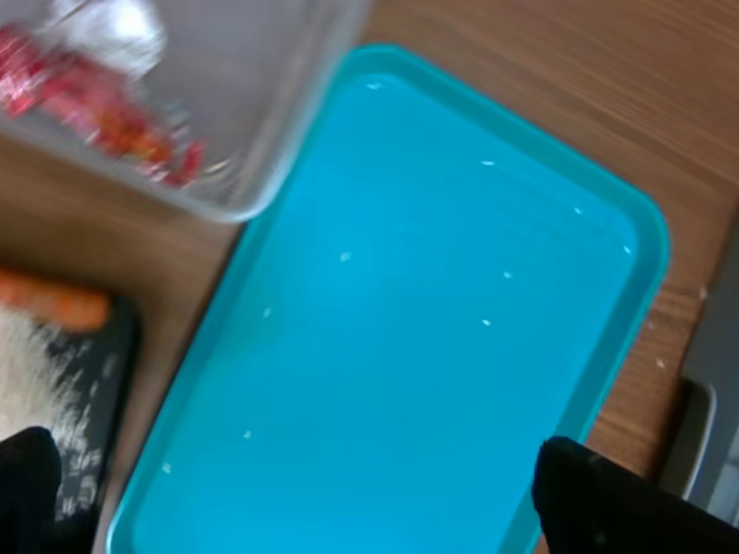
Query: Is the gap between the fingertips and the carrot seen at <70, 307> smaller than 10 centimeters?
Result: no
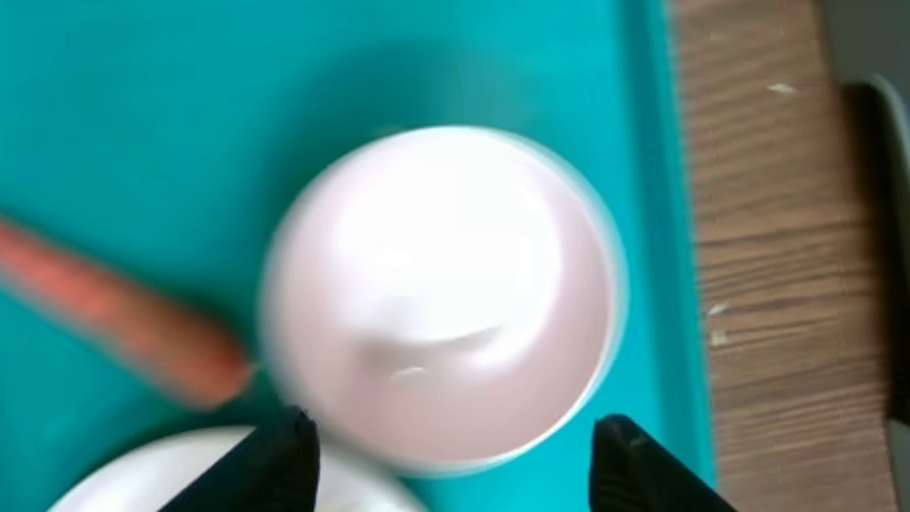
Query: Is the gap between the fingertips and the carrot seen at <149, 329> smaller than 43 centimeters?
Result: yes
